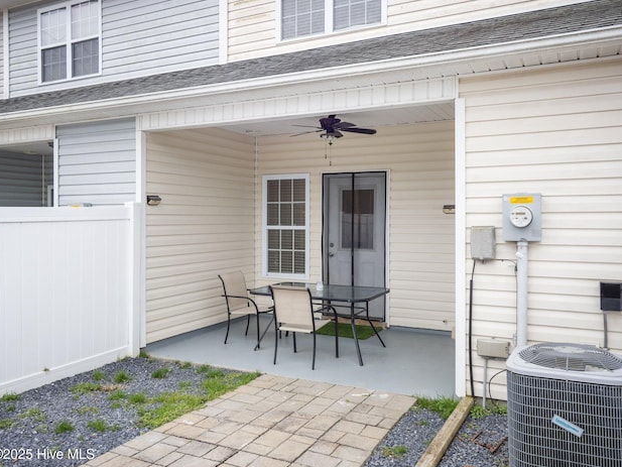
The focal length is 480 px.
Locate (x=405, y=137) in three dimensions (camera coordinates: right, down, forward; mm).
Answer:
(1302, -1315, 6608)

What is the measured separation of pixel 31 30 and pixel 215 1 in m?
3.26

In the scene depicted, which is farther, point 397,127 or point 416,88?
point 397,127

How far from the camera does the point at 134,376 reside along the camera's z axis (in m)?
4.82

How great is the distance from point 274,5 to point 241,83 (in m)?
1.73

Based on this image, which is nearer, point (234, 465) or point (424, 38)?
point (234, 465)

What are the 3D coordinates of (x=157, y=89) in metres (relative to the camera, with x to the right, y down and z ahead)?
(-1.64, -1.54, 5.17)

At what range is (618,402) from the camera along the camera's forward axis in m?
2.29

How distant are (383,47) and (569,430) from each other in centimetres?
343

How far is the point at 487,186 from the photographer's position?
3882mm

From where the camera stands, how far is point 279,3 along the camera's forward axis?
5.70 metres

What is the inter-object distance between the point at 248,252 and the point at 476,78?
15.3ft

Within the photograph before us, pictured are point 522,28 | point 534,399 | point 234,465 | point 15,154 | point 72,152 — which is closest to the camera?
point 534,399

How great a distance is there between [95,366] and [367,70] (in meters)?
4.00

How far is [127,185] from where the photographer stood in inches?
225

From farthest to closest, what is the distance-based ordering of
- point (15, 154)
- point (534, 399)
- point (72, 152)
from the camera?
1. point (15, 154)
2. point (72, 152)
3. point (534, 399)

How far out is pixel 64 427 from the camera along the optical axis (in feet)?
11.5

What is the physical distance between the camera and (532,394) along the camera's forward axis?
2.47 m

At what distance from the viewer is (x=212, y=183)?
677 cm

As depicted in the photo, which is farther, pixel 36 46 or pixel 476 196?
pixel 36 46

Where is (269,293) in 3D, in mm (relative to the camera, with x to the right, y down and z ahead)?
(-488, 703, 5697)

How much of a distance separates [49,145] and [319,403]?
5.85 meters

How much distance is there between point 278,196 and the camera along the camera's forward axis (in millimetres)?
7664
